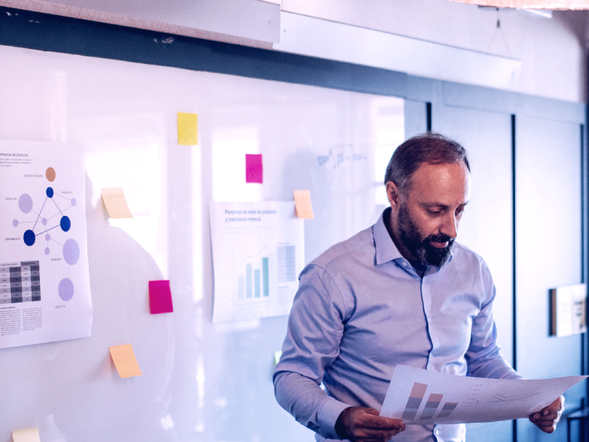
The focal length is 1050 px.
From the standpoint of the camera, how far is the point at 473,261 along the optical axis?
10.9 feet

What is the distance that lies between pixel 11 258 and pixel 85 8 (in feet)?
2.30

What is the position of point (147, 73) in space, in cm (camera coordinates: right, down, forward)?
(-43, -43, 322)

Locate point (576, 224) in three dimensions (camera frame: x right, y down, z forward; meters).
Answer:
(1.50, 0.02, 5.51)

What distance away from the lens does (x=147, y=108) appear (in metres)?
3.22

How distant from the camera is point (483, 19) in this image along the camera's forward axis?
4.83m

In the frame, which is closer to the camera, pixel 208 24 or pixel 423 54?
pixel 208 24

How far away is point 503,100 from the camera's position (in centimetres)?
489

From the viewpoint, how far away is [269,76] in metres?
3.64

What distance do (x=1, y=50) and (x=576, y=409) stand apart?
3646mm

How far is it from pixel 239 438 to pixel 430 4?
2059 mm

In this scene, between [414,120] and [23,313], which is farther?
[414,120]

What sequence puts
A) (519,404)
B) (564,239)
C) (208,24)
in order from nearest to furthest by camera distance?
(519,404)
(208,24)
(564,239)

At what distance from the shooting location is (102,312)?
3.07 m

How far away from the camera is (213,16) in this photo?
3.29 metres

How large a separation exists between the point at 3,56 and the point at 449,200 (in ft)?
4.09

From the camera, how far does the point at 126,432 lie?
3151 mm

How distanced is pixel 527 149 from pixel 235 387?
2.25 metres

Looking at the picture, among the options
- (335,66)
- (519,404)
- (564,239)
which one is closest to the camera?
(519,404)

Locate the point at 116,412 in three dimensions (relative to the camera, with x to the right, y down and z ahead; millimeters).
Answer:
(-513, 558, 3117)

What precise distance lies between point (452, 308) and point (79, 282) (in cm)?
109

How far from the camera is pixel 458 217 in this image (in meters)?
3.10
